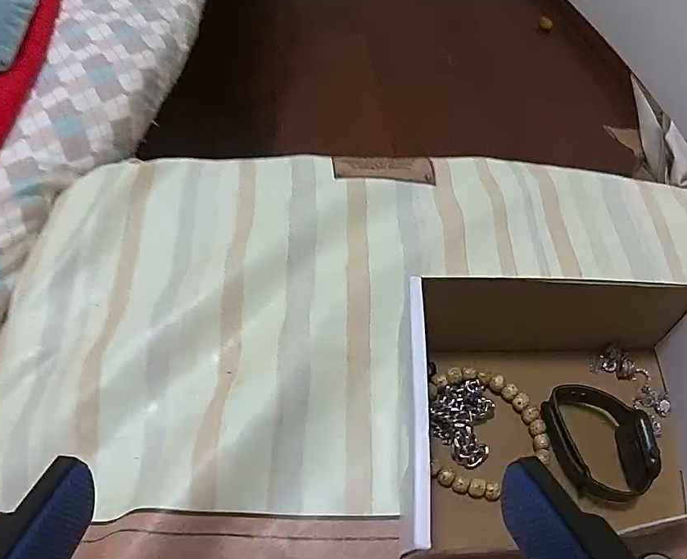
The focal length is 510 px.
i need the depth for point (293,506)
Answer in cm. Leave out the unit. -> 23.1
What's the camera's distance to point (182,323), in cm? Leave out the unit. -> 28.7
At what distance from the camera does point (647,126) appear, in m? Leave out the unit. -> 0.767
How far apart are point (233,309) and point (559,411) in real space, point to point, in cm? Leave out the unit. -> 19.5
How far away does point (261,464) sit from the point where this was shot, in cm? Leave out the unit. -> 23.7
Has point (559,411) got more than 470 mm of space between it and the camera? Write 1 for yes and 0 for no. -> 0
